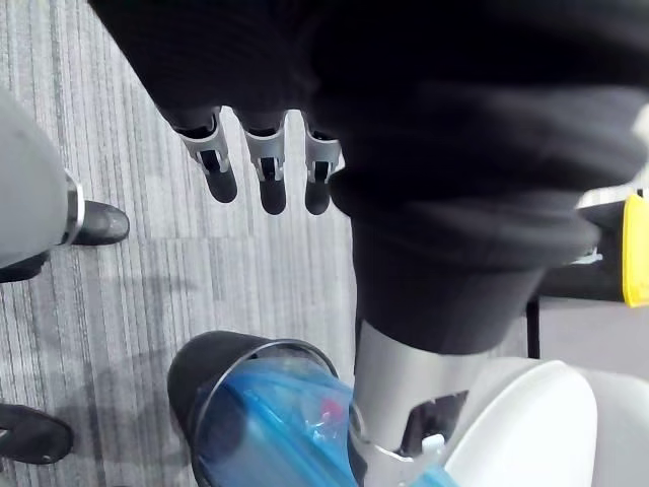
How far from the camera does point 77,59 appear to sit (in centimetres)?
45.3

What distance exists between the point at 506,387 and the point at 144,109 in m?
0.848

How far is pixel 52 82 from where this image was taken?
43.6 centimetres

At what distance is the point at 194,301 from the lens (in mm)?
544

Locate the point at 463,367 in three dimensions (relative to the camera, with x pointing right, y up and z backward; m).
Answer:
(0.031, -0.027, -0.072)

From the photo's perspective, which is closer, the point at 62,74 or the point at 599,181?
the point at 599,181

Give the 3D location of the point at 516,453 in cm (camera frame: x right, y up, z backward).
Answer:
(29.7, -32.5, -49.3)

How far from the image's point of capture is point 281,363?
0.362 meters

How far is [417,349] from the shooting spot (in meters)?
0.069

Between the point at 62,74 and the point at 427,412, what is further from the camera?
the point at 62,74

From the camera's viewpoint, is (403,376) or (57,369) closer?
(403,376)

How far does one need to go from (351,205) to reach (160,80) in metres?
0.057

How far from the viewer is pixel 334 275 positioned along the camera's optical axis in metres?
0.725

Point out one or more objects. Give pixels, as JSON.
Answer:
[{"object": "small bin", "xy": [204, 370]}, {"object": "red scrap", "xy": [326, 410]}]

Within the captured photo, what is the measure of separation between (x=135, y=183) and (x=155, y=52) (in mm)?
516

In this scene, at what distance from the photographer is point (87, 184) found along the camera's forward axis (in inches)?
18.07

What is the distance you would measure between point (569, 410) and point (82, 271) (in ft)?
2.889

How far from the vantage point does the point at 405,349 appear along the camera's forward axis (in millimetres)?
70
